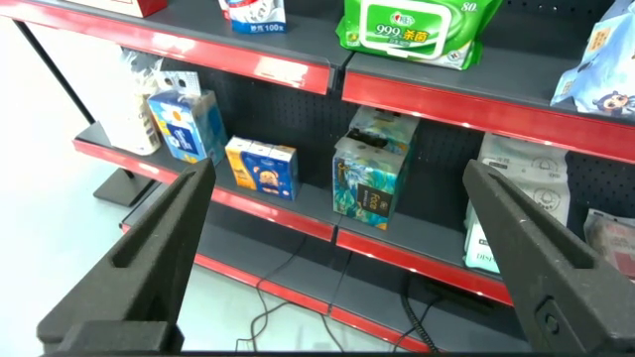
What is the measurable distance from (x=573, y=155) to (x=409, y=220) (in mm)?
378

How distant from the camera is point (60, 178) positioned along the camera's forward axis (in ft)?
4.775

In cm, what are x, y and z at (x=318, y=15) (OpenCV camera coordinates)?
(-0.3, -29.9, 57.3)

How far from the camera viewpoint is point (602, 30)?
332 millimetres

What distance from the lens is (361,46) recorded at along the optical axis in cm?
47.0

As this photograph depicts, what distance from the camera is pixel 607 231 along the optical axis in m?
0.683

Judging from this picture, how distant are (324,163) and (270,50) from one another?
41.6cm

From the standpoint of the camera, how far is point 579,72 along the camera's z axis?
373 millimetres

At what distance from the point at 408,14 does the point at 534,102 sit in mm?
189

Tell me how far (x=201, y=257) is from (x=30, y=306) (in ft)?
2.085

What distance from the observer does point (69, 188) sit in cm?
142.2

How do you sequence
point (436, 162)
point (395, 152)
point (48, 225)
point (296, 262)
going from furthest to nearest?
point (48, 225)
point (296, 262)
point (436, 162)
point (395, 152)

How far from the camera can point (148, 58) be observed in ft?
2.600

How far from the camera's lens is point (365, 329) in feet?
3.164

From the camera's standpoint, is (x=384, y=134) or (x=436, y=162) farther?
(x=436, y=162)

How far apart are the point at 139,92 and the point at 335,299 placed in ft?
2.528

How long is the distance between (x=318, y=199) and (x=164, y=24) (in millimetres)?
468

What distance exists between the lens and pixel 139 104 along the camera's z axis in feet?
2.631

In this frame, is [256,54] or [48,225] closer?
[256,54]

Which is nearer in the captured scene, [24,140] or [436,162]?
[436,162]

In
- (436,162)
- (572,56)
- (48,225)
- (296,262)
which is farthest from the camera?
(48,225)

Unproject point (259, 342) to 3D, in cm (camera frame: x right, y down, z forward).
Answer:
(-20.0, 51.6, 105.9)

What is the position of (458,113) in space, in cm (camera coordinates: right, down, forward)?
(17.8, -9.2, 42.0)
